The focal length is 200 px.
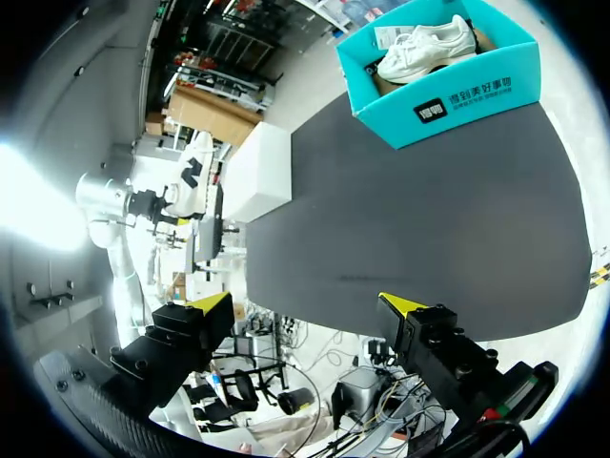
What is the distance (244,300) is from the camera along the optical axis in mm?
2823

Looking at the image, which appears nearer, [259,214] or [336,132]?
[336,132]

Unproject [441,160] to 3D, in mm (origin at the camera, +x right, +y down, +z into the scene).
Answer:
(268, -127, 319)

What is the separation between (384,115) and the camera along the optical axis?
300 mm

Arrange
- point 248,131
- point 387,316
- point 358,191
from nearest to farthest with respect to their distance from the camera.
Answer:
point 387,316, point 358,191, point 248,131

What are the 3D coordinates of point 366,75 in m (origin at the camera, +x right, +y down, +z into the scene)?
(0.163, -0.406, 0.422)

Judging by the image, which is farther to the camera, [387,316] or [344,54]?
[344,54]

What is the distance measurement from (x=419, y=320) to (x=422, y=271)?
327 mm

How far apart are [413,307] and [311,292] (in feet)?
1.705

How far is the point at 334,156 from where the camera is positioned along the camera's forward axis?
0.565 m

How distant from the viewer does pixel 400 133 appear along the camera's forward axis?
342 mm

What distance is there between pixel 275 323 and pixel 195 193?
180.1 cm

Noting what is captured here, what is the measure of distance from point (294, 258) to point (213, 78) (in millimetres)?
3444

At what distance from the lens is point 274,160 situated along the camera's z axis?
2.261 feet

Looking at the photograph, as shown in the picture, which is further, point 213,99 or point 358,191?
point 213,99

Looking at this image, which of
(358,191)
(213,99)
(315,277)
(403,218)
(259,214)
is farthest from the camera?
(213,99)

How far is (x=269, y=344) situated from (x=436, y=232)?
2055mm

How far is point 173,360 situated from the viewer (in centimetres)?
4.8

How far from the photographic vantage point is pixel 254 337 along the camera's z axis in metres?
1.780

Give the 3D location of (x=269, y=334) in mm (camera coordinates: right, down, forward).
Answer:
(-388, 1142, 1867)

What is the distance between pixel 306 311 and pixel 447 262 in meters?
0.427

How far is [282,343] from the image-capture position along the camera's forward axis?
1866mm

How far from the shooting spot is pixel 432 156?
0.336 meters
